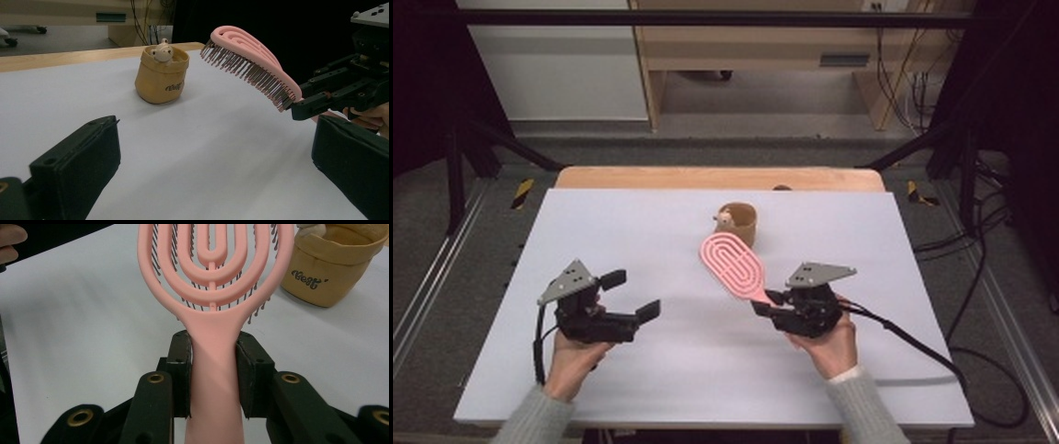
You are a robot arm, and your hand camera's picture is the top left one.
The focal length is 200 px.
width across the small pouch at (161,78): 0.075 m.
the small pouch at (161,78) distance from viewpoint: 0.309 m.
